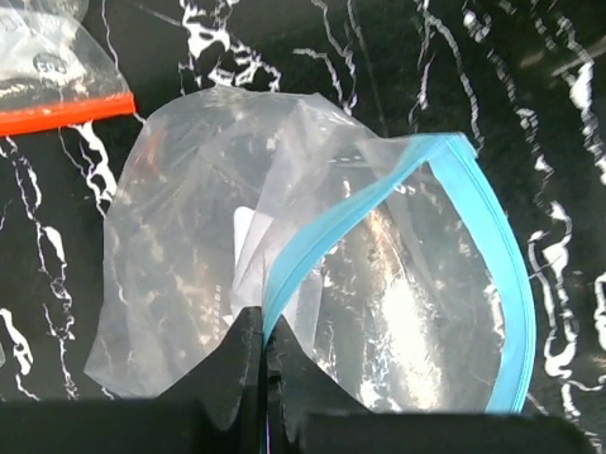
Tell me the distance between the spot at pixel (363,29) and the spot at pixel (125,314). Report lengths in centimetres.
25.4 centimeters
At what distance from the camera does the spot at pixel (581,331) appear? Report lengths in centimetres.
34.6 centimeters
Quick sanity check: the spot at pixel (363,29) more than 70 centimeters out from the camera?
no
